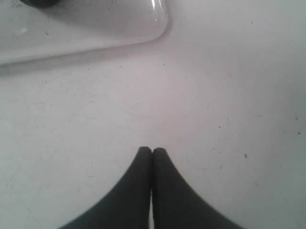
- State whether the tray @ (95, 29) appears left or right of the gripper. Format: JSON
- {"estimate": "left"}
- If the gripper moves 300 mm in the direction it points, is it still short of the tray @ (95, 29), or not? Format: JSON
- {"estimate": false}
